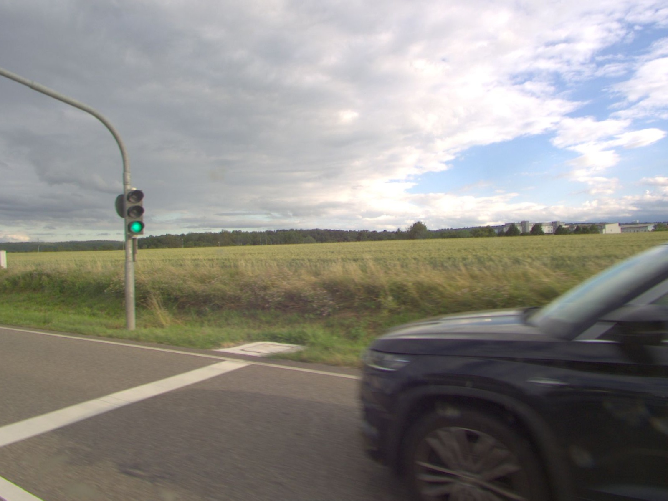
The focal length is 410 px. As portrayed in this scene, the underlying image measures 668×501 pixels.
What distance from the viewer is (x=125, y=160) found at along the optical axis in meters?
10.4

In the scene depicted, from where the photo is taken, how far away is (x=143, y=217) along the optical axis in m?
10.4

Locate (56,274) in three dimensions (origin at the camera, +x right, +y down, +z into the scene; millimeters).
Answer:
(-13484, 1112, 19250)

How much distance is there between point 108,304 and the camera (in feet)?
50.2

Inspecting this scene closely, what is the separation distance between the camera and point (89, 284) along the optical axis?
17425 mm

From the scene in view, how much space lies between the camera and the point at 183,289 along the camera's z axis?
13758 mm

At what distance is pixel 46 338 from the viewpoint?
8.74m

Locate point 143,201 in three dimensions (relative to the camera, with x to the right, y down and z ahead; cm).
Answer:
(-495, -121, 1043)

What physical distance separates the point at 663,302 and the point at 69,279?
21.1 m

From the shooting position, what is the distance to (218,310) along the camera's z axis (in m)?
12.6

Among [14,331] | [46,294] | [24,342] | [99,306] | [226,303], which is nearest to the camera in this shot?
[24,342]

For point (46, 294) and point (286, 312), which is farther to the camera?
point (46, 294)

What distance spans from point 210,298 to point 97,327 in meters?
3.66

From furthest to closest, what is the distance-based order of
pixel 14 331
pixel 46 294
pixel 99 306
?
pixel 46 294
pixel 99 306
pixel 14 331

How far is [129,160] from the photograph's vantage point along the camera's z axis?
410 inches

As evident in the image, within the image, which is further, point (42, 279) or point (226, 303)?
point (42, 279)

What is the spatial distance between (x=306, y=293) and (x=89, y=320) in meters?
6.30

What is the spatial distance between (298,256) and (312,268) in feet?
16.6

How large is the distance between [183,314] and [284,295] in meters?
3.77

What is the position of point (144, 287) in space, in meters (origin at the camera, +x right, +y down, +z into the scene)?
(-7.10, 1.34, 14.93)

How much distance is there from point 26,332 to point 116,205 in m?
3.66

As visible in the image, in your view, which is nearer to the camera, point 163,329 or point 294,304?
point 163,329

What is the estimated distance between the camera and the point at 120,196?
10330 mm
